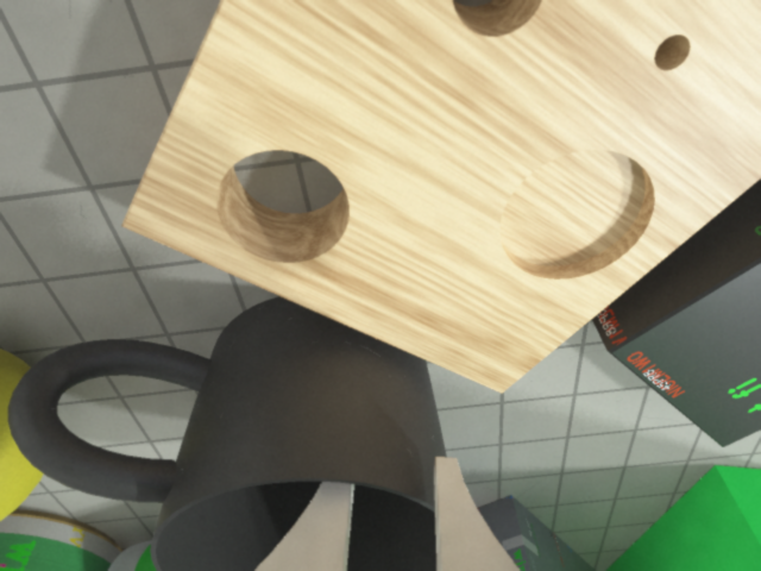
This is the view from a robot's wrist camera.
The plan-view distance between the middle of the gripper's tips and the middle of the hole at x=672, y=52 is 10 centimeters.
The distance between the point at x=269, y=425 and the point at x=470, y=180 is 7 centimeters.
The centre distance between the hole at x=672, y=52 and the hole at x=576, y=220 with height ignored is 4 centimeters.
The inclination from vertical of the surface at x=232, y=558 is 2°.
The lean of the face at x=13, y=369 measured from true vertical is 27°.
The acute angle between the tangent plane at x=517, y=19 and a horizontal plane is 90°.
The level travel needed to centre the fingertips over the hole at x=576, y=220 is 6 centimeters.
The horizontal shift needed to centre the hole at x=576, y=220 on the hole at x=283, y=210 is 7 centimeters.
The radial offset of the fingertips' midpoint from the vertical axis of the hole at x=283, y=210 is 5 centimeters.
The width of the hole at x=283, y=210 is 3 centimeters.
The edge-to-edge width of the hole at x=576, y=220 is 3 centimeters.
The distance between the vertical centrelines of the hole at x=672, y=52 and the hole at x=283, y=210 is 8 centimeters.
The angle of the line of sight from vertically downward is 40°.
